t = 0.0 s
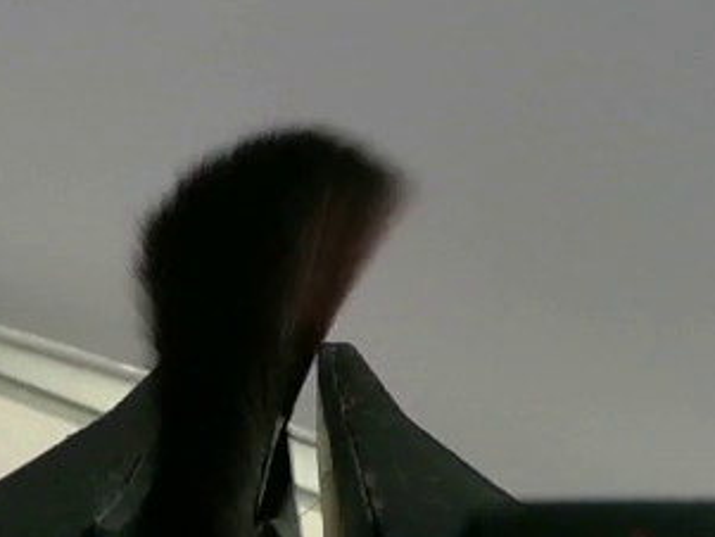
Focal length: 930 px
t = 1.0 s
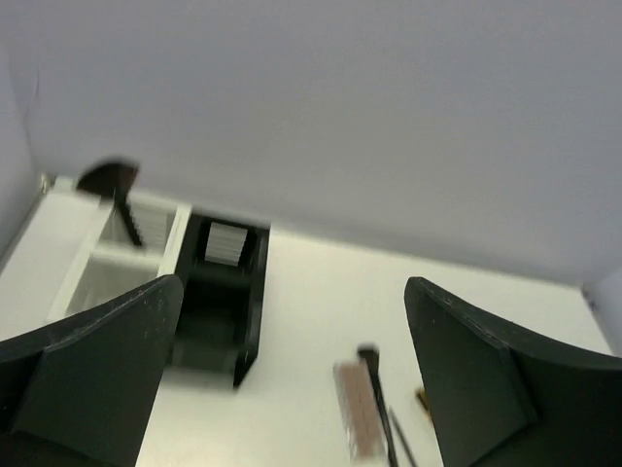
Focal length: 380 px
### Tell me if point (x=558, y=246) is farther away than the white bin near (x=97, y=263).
yes

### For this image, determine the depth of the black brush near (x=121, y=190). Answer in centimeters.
45.7 cm

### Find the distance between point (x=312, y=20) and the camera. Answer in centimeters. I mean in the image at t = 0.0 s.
25.2 cm

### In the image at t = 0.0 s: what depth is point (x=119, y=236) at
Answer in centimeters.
33.6 cm

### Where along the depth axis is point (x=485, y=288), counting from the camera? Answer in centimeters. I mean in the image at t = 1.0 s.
75.8 cm

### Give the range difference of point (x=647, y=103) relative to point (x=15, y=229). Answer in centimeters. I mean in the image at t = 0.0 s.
-9.1 cm

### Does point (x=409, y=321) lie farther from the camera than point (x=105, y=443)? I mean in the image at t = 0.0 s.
yes

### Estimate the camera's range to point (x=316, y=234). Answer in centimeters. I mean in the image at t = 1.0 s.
71.8 cm

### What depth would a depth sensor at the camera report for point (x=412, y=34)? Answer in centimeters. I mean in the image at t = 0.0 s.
25.0 cm

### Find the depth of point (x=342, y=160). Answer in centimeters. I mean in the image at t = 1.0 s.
61.4 cm

